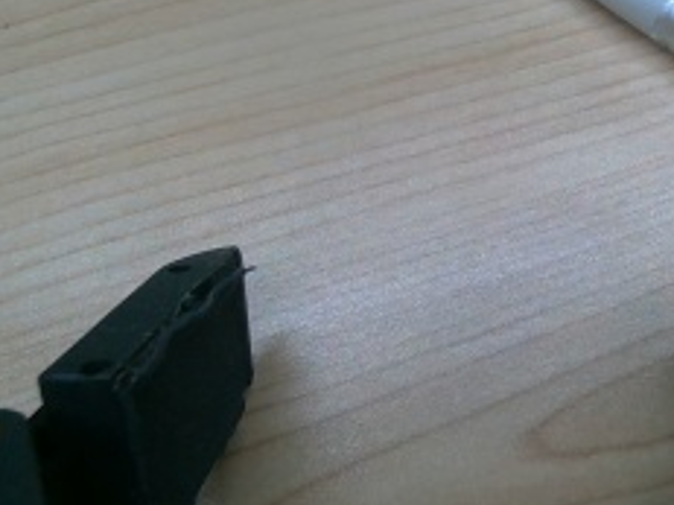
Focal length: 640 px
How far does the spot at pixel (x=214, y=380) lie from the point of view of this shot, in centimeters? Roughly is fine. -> approximately 8 cm
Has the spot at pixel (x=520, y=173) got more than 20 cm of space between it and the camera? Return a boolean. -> false
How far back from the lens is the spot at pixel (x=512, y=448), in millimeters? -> approximately 96 mm
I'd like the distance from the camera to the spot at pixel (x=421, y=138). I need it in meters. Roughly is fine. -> approximately 0.13 m
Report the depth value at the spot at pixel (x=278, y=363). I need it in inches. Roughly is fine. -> approximately 4 in
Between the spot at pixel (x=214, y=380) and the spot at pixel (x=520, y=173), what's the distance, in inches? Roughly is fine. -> approximately 3 in
